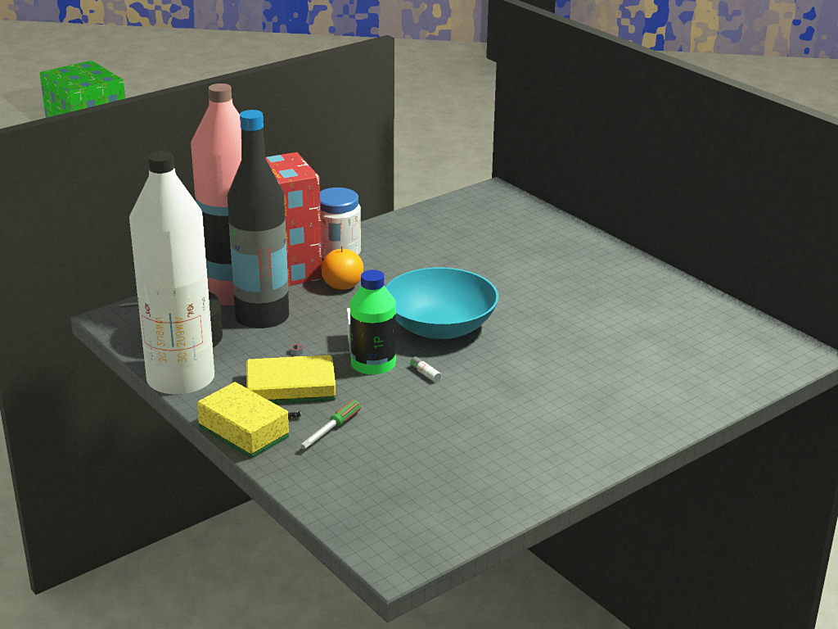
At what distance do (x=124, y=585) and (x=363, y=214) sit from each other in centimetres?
82.0

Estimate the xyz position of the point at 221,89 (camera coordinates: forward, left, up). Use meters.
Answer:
(1.831, 0.264, 0.300)

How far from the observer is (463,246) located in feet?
6.964

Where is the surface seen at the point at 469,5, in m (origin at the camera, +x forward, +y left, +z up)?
(5.088, -0.187, 1.145)

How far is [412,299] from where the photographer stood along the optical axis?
1.941 metres

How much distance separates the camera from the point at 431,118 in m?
4.498

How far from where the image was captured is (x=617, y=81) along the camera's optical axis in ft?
6.709

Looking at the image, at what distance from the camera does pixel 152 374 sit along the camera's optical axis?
1756mm

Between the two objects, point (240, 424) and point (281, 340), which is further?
point (281, 340)

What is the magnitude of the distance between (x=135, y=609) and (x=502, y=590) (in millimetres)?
665

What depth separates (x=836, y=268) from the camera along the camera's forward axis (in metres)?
1.825

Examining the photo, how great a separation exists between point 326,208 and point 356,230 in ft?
0.199

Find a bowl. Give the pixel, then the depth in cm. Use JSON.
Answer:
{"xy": [442, 301], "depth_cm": 195.1}

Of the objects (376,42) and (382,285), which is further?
(376,42)

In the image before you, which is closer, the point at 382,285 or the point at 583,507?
the point at 583,507

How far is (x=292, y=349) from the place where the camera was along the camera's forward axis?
6.032 ft

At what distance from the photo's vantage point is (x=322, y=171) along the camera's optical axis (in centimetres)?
251.6

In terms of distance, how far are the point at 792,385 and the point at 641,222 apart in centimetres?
41.3

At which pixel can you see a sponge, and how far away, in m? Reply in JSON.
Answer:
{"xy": [243, 419], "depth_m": 1.641}
